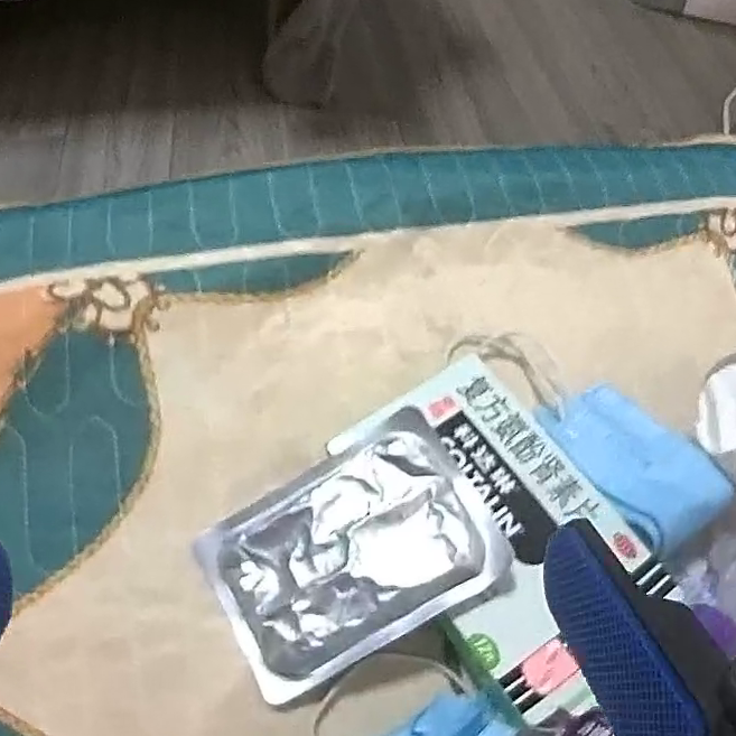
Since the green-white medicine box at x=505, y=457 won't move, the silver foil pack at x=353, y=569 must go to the right in the image to meet it.
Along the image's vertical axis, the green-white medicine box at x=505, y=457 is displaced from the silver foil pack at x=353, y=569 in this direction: up.
